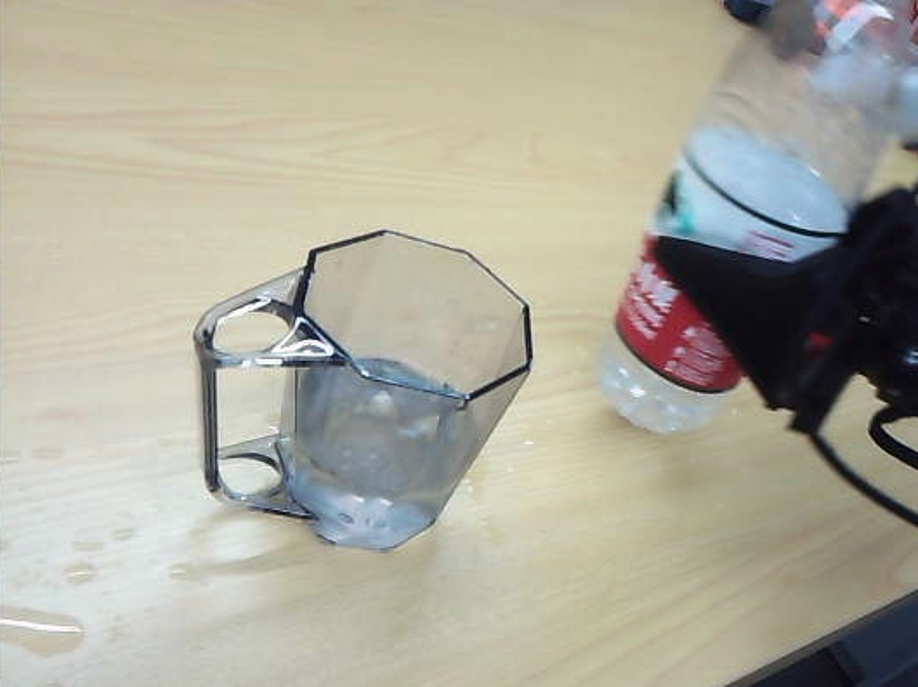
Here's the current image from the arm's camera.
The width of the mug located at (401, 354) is 100 mm.
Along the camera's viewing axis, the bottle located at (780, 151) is 296 mm out.
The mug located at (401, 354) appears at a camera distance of 316 mm.
